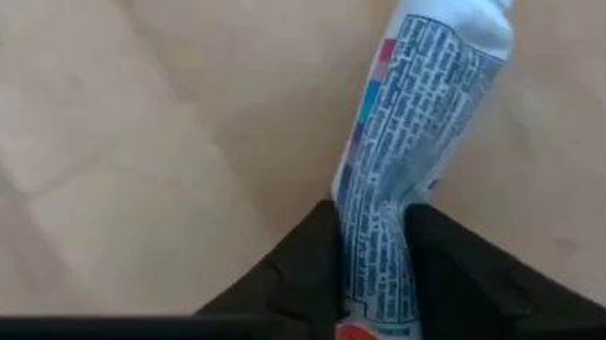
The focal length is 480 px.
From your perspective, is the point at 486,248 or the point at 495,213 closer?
the point at 486,248

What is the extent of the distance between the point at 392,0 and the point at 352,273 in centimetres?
5.6

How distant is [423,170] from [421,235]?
12mm

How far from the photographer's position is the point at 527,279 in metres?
0.068

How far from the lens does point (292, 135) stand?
3.89 inches

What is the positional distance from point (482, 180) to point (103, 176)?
79 mm

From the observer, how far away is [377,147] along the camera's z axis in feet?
0.278

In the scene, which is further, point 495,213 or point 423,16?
point 495,213

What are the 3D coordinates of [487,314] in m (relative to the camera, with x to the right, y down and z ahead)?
(0.024, 0.019, 0.063)

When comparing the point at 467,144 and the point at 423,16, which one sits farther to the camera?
the point at 467,144

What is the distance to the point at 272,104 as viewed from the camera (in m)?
0.099

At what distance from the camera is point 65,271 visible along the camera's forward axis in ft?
0.320

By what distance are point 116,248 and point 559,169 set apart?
9.5cm

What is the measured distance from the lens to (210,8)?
9.6 cm

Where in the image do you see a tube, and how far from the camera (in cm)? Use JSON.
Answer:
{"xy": [417, 106], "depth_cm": 8.2}

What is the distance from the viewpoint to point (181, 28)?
0.316ft

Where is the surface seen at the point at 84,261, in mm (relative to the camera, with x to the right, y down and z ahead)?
(-43, 18, 97)

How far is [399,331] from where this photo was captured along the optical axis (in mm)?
86
